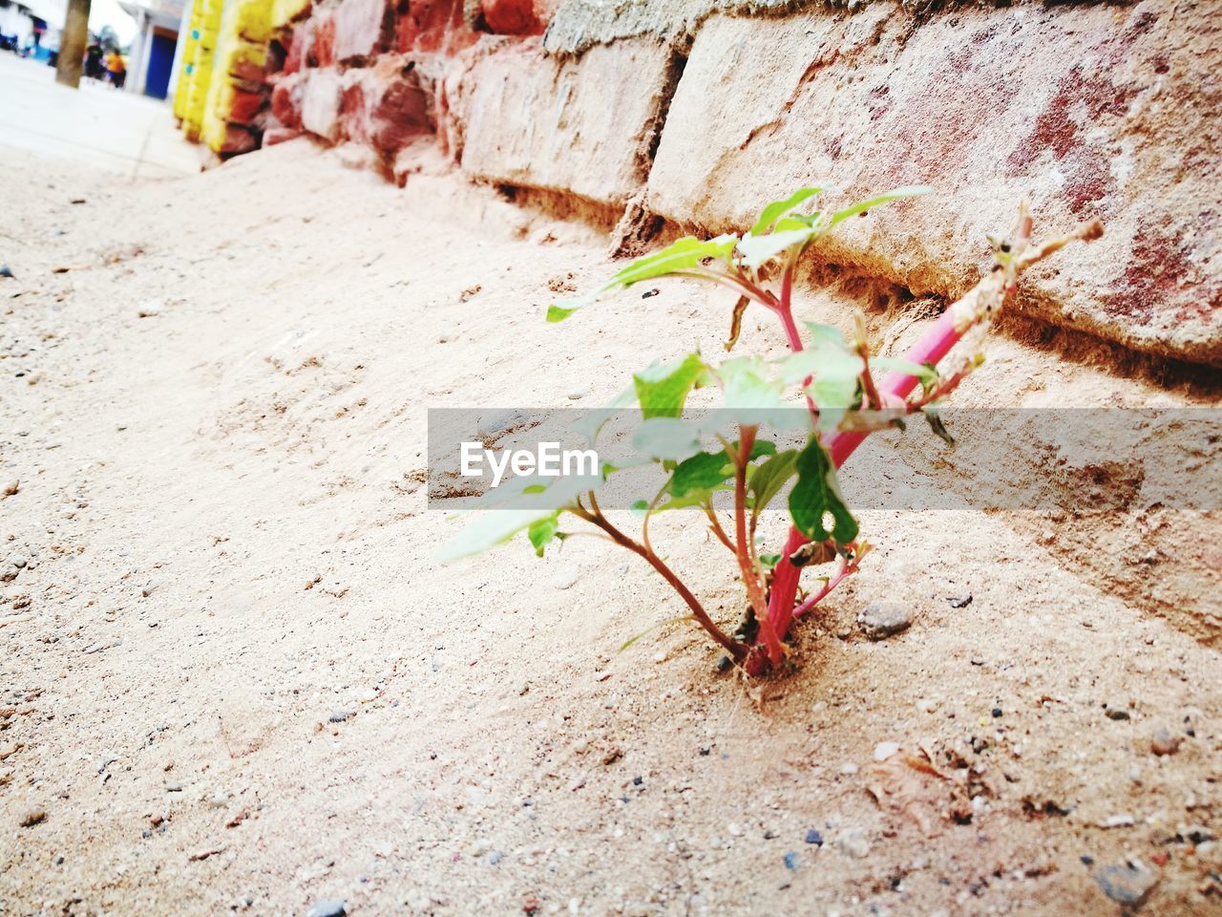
The longest measurement of the green leaf seen at <650, 269> is around 5.1 centimetres.
The weathered brick seen at <562, 117> appears at a camera distance of 71.2 centimetres.
The width of the red brick seen at <385, 107> is 9.9 centimetres.
The red brick seen at <385, 107> appears at a camera distance of 104.9 centimetres.
From the lens, the green leaf seen at <650, 269> is about 24.0 centimetres away.
